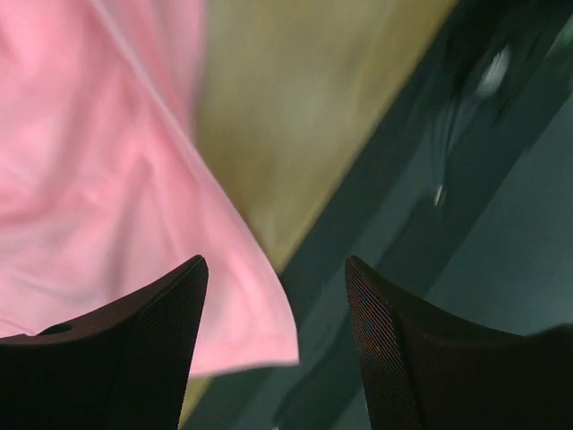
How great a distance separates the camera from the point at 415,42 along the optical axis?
10.02 inches

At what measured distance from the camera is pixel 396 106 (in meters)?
0.263

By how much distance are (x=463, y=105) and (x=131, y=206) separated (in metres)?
0.259

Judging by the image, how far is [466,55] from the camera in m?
0.264

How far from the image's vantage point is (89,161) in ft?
0.733

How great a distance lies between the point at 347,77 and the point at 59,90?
0.615ft

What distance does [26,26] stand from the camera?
197 mm

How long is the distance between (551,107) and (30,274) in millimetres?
411

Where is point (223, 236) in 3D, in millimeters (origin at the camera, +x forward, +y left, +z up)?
(256, 48, -12)

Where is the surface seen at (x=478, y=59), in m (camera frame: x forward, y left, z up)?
(0.267, -0.146, 0.124)

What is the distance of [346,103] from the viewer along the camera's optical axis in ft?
0.836

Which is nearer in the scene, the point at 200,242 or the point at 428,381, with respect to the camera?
the point at 428,381

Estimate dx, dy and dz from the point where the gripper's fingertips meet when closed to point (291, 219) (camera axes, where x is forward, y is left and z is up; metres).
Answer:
(0.117, -0.007, 0.016)

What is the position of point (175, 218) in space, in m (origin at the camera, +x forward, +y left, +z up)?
(0.240, 0.078, 0.001)

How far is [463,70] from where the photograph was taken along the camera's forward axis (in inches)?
10.51

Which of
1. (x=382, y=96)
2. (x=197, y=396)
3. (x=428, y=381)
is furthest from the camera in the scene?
(x=197, y=396)

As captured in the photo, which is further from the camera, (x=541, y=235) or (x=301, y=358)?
(x=541, y=235)

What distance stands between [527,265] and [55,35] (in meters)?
0.416

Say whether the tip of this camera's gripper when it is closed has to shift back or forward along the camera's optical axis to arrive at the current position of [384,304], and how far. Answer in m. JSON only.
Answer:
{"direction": "back", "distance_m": 0.058}

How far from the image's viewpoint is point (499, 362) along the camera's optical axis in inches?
1.80

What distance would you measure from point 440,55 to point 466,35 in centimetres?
2.5

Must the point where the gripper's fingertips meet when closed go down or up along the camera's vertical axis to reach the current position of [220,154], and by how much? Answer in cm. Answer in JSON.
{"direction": "up", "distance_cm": 6.1}

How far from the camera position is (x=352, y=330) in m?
0.302

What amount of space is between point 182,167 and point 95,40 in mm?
90

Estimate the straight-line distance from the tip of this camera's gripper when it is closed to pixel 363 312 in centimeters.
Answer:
4.7

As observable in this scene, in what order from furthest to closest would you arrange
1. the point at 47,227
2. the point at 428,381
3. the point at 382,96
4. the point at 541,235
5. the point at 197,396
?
the point at 541,235 > the point at 197,396 > the point at 382,96 > the point at 47,227 > the point at 428,381
